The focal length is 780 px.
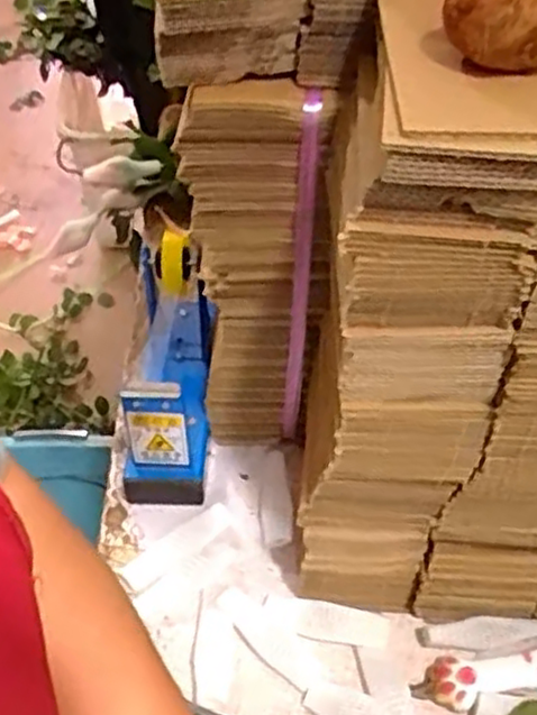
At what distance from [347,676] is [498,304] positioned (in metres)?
0.286

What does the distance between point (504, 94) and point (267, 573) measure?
1.204 feet

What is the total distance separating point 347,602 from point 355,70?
33.6 centimetres

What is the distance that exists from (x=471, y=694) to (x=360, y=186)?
335 mm

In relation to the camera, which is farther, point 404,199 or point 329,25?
point 329,25

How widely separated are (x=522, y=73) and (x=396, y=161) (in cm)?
7.4

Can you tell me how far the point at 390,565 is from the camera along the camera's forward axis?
1.645 ft

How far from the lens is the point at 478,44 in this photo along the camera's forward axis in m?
0.322

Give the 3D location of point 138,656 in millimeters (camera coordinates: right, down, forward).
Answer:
(-54, 124, 319)

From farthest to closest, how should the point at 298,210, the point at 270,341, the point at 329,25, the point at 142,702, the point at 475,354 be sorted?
the point at 270,341
the point at 298,210
the point at 329,25
the point at 475,354
the point at 142,702

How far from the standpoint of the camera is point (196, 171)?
1.599ft

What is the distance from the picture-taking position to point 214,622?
1.733ft

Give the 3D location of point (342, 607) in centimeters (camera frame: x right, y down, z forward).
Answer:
(5.1, 17.2, 52.5)

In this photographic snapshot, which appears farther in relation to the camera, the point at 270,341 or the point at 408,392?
the point at 270,341

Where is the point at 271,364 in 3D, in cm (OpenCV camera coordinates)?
(0.2, 0.6, 58.4)

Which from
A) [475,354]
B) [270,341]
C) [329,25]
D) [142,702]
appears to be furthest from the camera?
[270,341]

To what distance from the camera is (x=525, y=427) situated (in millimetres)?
400

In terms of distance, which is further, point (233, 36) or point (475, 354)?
point (233, 36)

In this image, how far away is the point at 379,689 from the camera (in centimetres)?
48.8

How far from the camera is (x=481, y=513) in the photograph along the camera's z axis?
0.454 metres

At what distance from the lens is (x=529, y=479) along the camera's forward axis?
428 millimetres

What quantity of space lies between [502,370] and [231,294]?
0.217 m

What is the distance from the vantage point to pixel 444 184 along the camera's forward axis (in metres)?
0.322
